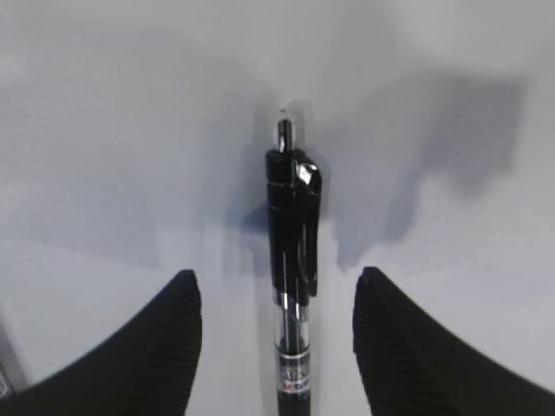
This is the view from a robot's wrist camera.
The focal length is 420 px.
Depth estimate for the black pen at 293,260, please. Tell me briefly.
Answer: Roughly 0.126 m from the viewpoint.
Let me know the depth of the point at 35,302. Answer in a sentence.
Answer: It's about 0.141 m away.
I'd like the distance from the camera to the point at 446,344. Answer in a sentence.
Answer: That's 0.079 m.
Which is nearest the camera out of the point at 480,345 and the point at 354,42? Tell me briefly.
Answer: The point at 354,42, I think.
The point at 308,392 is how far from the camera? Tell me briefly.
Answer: About 0.145 m.
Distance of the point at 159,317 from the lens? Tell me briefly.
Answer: Roughly 0.090 m from the viewpoint.
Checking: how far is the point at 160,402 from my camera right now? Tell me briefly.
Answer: About 0.083 m.
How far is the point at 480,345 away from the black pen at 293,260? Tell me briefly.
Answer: Close to 0.075 m.
